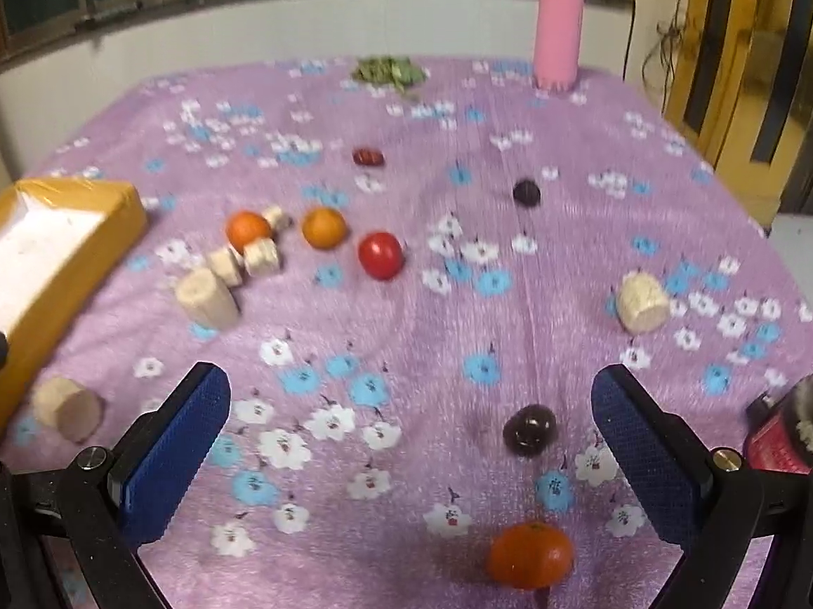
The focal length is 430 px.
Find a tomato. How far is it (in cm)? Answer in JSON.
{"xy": [380, 255], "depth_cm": 27.6}
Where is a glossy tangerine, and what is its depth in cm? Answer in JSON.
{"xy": [529, 556], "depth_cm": 12.7}
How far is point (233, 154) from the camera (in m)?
0.433
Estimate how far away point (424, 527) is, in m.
0.162
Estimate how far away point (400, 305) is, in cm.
26.8
